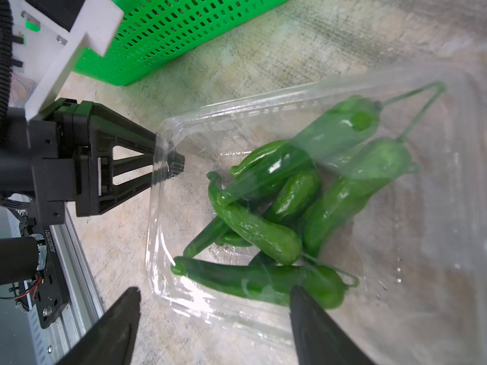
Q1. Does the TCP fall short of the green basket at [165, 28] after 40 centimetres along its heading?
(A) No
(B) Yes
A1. A

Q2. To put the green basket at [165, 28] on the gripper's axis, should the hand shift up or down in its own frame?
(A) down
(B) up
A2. B

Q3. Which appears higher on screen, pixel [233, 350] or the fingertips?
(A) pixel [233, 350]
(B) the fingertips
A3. B

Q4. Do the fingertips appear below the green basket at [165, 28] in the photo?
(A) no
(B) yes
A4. B

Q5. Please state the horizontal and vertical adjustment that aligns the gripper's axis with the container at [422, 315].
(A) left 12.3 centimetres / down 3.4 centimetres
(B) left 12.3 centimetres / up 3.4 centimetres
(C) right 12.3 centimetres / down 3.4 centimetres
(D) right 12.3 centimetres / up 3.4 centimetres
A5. C

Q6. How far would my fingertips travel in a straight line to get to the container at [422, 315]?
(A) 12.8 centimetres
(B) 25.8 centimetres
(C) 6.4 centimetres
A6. A

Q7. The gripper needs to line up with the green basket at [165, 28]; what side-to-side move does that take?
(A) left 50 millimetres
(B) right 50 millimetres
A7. A

